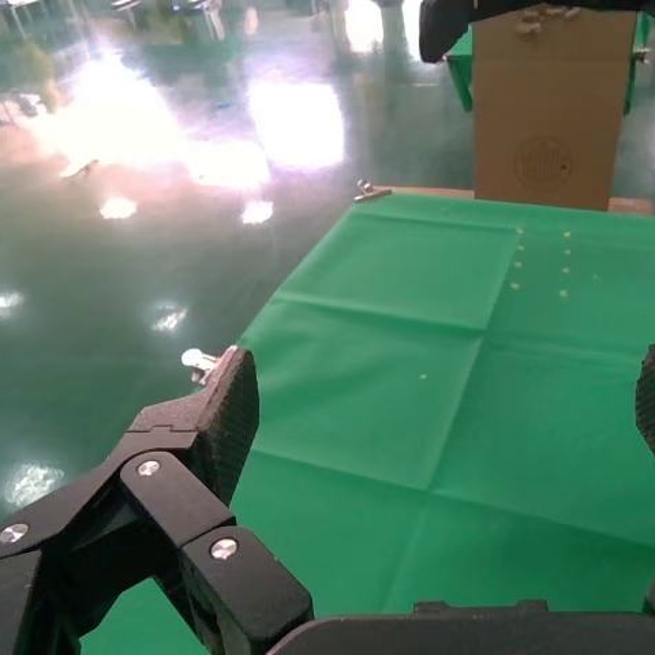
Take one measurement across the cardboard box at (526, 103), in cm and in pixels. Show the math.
Actual span ≈ 36.5 cm
Edge pixels: (475, 100), (622, 111)
Apparent span = √((622 - 475)² + (111 - 100)²) = 147 px
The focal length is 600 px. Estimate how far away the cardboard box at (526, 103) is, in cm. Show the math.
Depth = focal length · actual span / apparent span = 600 · 36.5 / 147 = 149.0 cm
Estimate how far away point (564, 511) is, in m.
0.596
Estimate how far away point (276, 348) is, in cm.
76.6
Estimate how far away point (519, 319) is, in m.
0.805
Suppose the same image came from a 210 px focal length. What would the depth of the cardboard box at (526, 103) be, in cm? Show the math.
Depth = focal length · actual span / apparent span = 210 · 36.5 / 147 = 52.1 cm
